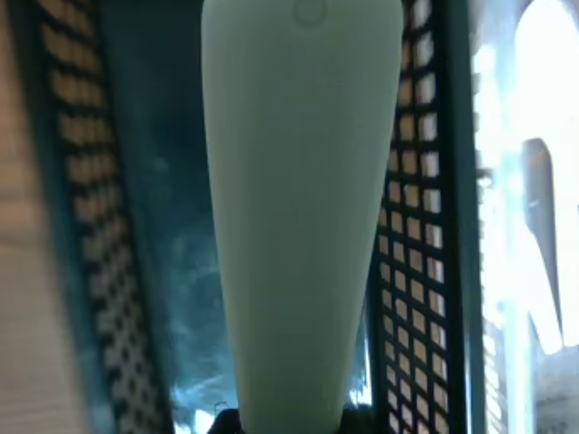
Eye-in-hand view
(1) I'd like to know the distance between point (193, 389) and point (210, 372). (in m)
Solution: 0.011
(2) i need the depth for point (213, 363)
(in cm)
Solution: 24.6
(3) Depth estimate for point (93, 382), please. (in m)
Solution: 0.159
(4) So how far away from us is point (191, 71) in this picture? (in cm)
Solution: 22.7
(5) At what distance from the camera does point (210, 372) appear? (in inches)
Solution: 9.7
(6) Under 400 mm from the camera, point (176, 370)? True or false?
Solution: True
